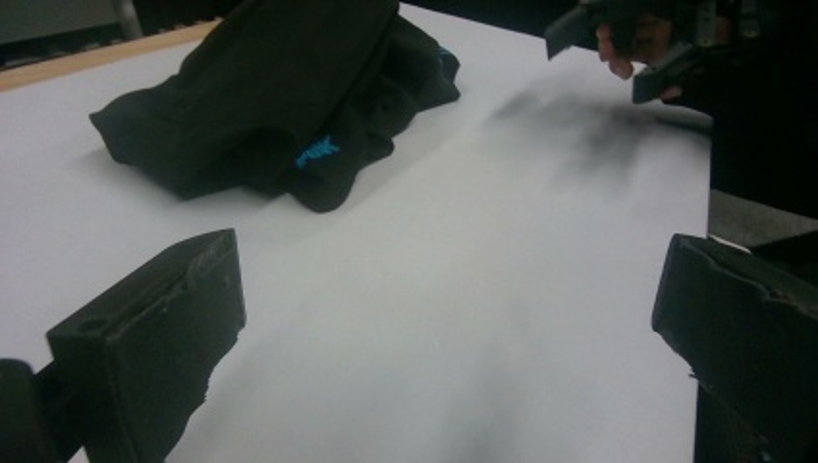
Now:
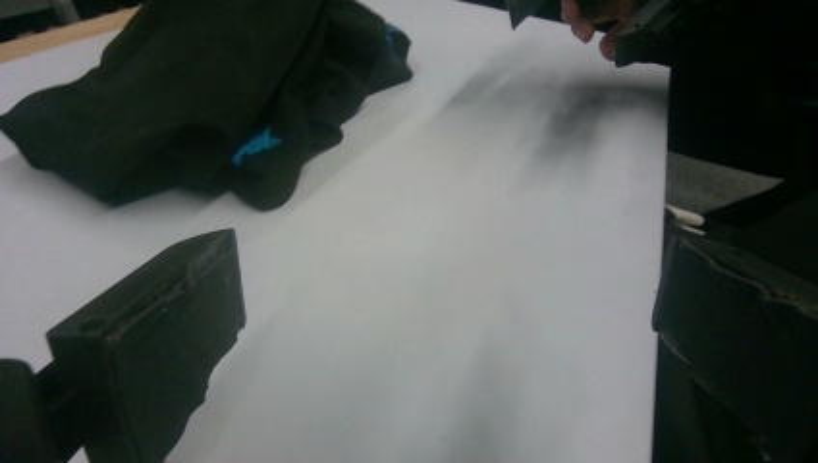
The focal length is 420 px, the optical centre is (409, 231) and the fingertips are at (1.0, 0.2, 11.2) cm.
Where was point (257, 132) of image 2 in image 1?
[319, 139]
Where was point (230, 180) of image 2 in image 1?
[289, 182]
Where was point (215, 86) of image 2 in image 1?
[285, 95]
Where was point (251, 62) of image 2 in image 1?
[320, 75]
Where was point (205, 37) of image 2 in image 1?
[277, 51]
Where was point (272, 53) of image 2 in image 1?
[340, 67]
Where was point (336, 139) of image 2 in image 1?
[388, 151]
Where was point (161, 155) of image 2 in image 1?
[232, 155]
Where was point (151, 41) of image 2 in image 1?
[226, 53]
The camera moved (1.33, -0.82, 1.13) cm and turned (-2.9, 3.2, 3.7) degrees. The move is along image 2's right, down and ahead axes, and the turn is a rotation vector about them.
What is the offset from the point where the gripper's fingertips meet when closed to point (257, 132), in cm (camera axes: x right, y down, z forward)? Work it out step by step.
Match in image 1: (319, 139)
Lens distortion: small
Without the rotation = (319, 139) rotated by (2.9, -3.2, -3.7) degrees = (286, 122)
Shift in x = 286 - 257 = 29 px
Pixels from centre = 286 - 409 = -123 px
Depth = (focal length * move right - pixels from centre * move ahead) / shift = (420 * 1.33 - (-123) * 1.13) / 29 = (558.6 - (-138.99)) / 29 = 697.59 / 29 = 24.1 cm
Right of the camera = (x - centre x) * depth / focal length = (257 - 409) * 24.1 / 420 = -8.7 cm
Down from the camera = (y - centre y) * depth / focal length = (132 - 231) * 24.1 / 420 = -5.7 cm
From the fingertips = (right, down, depth) - fingertips = (-8.7, -5.7, 24.1) - (1.0, 0.2, 11.2) = (-9.7, -5.9, 12.9) cm
Would the fingertips close on that exact spot? no
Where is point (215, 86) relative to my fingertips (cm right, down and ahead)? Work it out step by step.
Match in image 1: (285, 95)
Lens distortion: small
Without the rotation = (285, 95) rotated by (2.9, -3.2, -3.7) degrees = (247, 78)
Shift in x = 247 - 215 = 32 px
Pixels from centre = 247 - 409 = -162 px
Depth = (focal length * move right - pixels from centre * move ahead) / shift = (420 * 1.33 - (-162) * 1.13) / 32 = (558.6 - (-183.06)) / 32 = 741.66 / 32 = 23.2 cm
Right of the camera = (x - centre x) * depth / focal length = (215 - 409) * 23.2 / 420 = -10.7 cm
Down from the camera = (y - centre y) * depth / focal length = (86 - 231) * 23.2 / 420 = -8.0 cm
From the fingertips = (right, down, depth) - fingertips = (-10.7, -8.0, 23.2) - (1.0, 0.2, 11.2) = (-11.7, -8.2, 12.0) cm
Would the fingertips close on that exact spot? no
